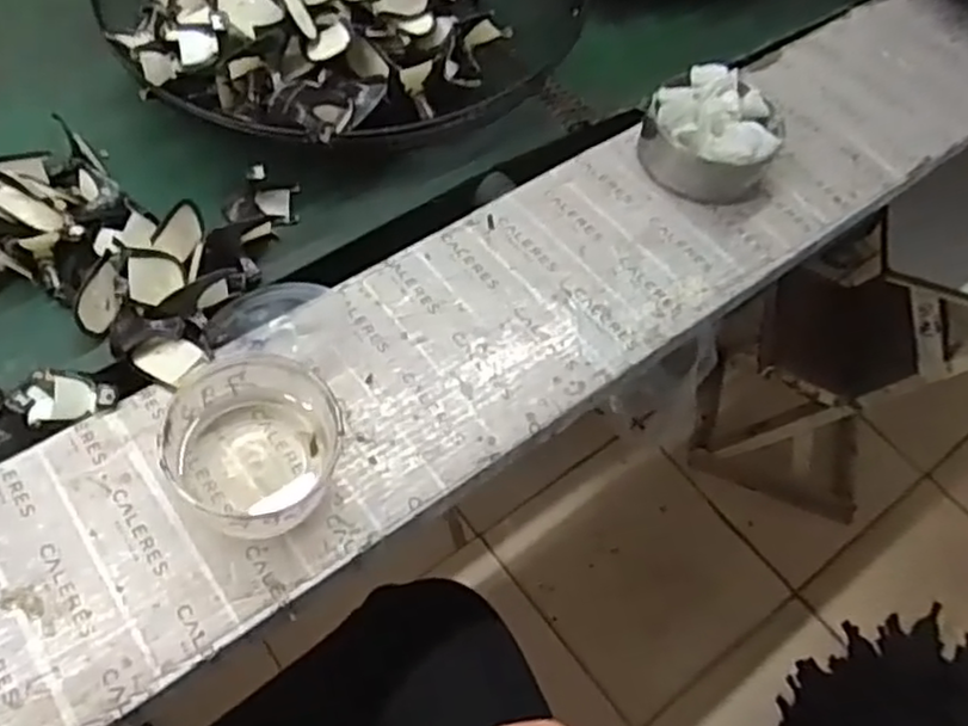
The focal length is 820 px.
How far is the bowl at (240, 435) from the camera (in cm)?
56.0
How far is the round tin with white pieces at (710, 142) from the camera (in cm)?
75.0
